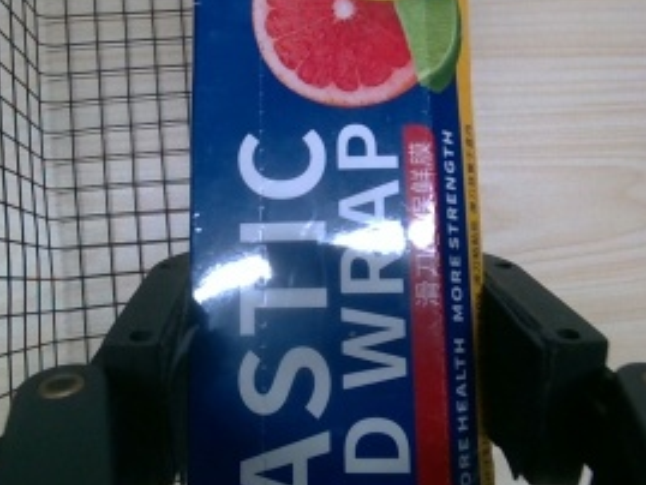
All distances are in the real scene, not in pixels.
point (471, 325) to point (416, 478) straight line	0.9 inches
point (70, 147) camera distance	8.8 inches
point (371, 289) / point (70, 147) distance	7.8 inches
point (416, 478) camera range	2.7 inches
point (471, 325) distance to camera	2.9 inches
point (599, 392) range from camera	2.7 inches
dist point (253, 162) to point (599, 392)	2.2 inches
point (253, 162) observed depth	3.0 inches
